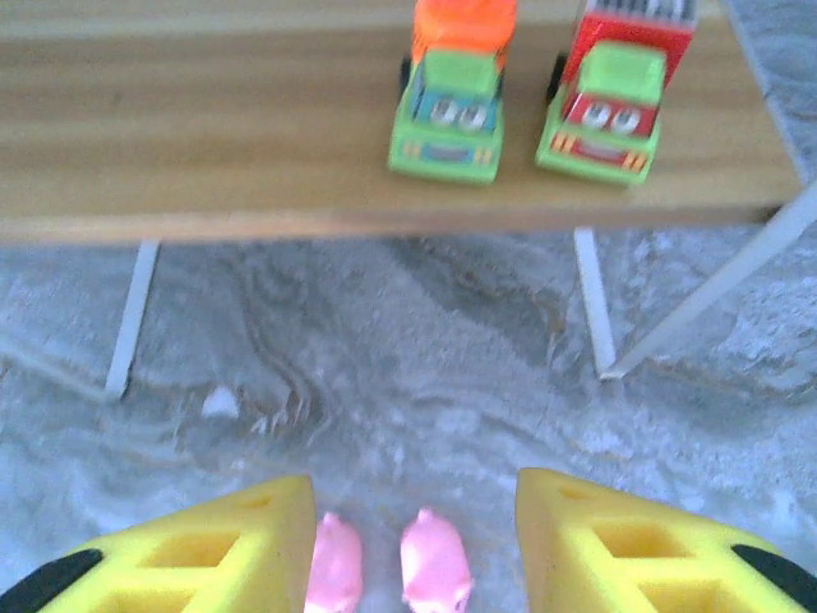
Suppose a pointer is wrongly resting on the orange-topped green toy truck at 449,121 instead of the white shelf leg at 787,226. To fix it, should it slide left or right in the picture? right
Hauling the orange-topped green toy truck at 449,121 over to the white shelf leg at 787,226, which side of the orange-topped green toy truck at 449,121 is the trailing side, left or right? left
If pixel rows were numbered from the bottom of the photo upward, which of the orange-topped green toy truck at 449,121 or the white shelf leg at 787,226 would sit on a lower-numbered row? the white shelf leg
